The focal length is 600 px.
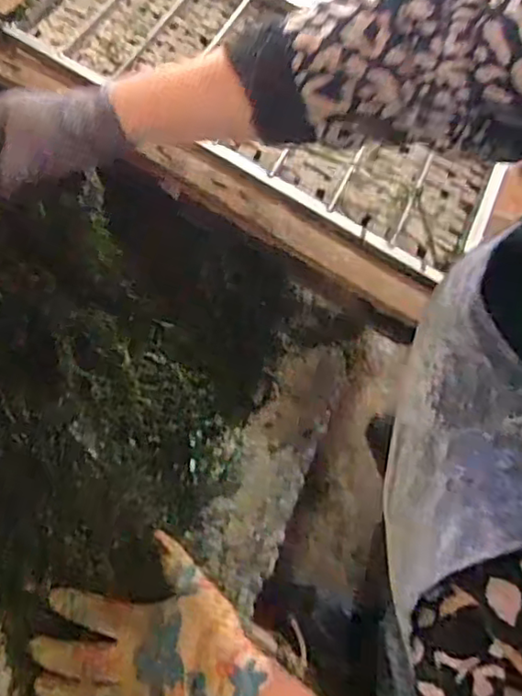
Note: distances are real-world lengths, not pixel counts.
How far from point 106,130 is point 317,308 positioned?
344mm

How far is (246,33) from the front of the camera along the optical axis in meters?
0.642

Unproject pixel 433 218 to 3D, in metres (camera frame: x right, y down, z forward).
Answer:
(0.167, -0.138, 0.641)

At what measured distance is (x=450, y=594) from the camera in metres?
0.311

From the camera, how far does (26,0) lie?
0.533 m

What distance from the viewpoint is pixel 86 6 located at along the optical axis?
0.601 m

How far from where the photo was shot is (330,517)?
55.17 inches

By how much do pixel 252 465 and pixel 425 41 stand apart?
16.27 inches

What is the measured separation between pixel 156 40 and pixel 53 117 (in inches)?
11.44

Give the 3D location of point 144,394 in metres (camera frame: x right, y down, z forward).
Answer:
(-0.112, 0.036, 0.583)

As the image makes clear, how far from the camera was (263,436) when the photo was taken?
0.634 meters

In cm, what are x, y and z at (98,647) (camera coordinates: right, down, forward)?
(-13.4, 21.7, 53.5)

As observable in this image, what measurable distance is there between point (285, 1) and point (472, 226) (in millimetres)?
327

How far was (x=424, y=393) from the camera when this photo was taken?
0.376m

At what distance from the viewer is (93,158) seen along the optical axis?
15.98 inches

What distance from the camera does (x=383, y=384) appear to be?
1534mm
